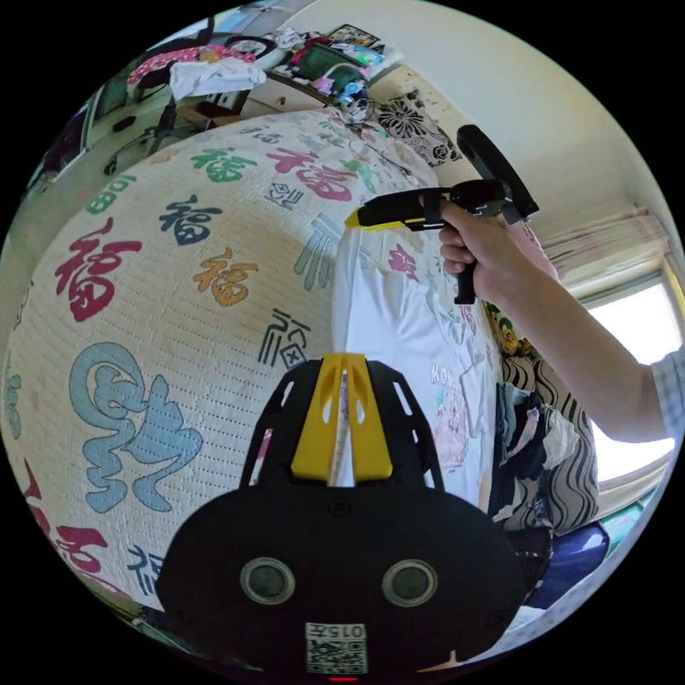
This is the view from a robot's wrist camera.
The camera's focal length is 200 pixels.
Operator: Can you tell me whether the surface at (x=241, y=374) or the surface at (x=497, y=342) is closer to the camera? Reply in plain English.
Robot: Between the surface at (x=241, y=374) and the surface at (x=497, y=342), the one closer to the camera is the surface at (x=241, y=374).
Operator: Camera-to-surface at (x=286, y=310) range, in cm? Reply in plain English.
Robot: The camera is separated from the surface at (x=286, y=310) by 24.2 cm.
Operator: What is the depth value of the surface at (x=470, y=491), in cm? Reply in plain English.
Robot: In camera coordinates, the surface at (x=470, y=491) has a depth of 44.8 cm.
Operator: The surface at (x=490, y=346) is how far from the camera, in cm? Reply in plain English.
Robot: Along the camera's viewing axis, the surface at (x=490, y=346) is 90.4 cm out.
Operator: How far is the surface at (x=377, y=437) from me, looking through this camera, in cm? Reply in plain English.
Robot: Looking through the camera, the surface at (x=377, y=437) is about 7.2 cm away.
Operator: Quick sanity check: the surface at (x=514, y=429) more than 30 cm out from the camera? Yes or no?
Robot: yes
